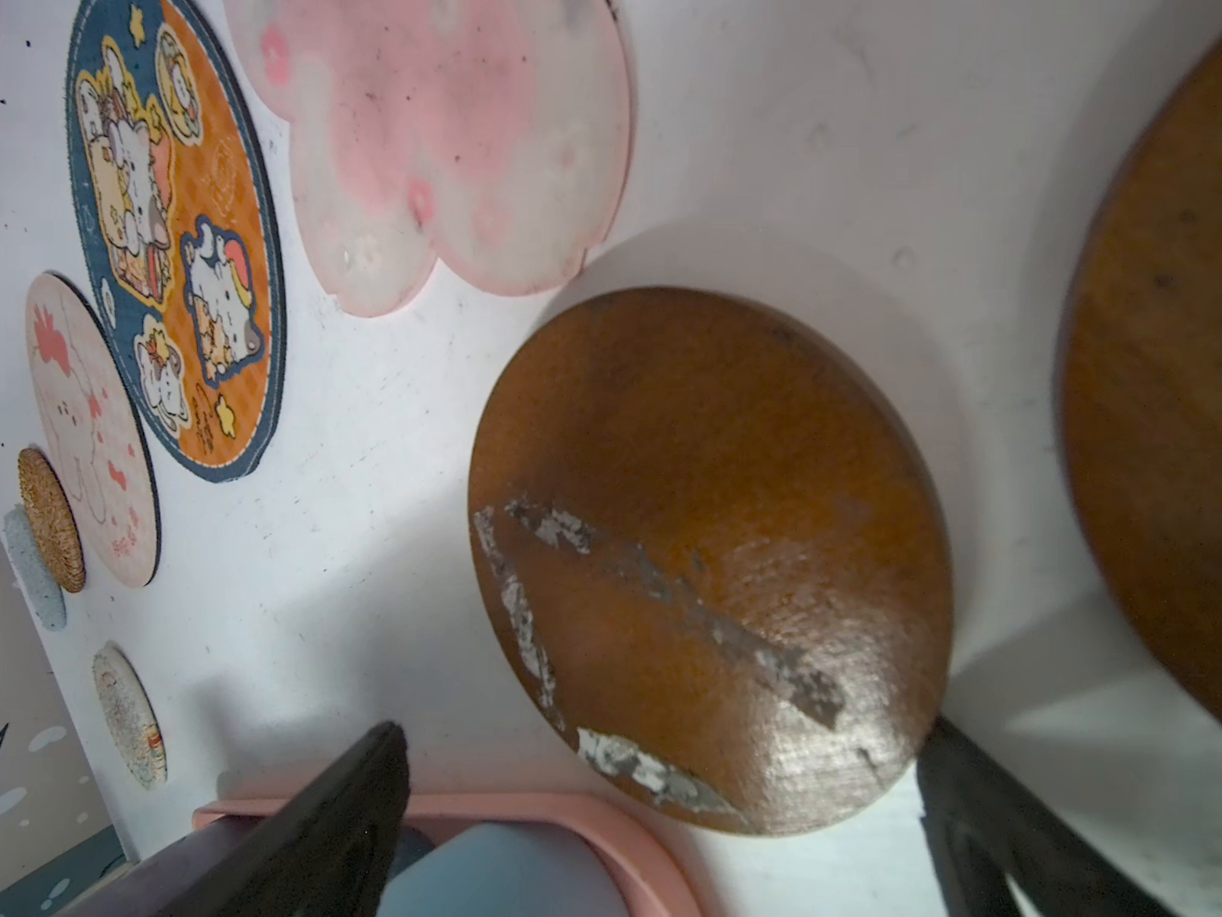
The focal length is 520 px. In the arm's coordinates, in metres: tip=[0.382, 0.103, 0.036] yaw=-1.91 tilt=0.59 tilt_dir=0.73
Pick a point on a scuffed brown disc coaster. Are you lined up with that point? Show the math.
Scuffed brown disc coaster: pixel (693, 444)
Going straight down, the gripper lands at: (698, 701)
Offset right in the image ≈ -0.001 m
Offset up in the image ≈ 0.051 m
Image right, in the arm's axes = (cos(yaw), sin(yaw)) = (cos(-1.91), sin(-1.91)) = (-0.333, -0.943)
Image up, in the arm's axes = (-sin(yaw), cos(yaw)) = (0.943, -0.333)
Move = offset right × image right + offset up × image up = -0.001 × (-0.333, -0.943) + 0.051 × (0.943, -0.333) = (0.048, -0.016) m
New position = tip + move = (0.382, 0.103) + (0.048, -0.016) = (0.430, 0.087) m
Distance to move = √(0.048² + (-0.016)²) = 0.051 m
Lined up (within 0.02 m)? 0.051 ≥ 0.02, so no
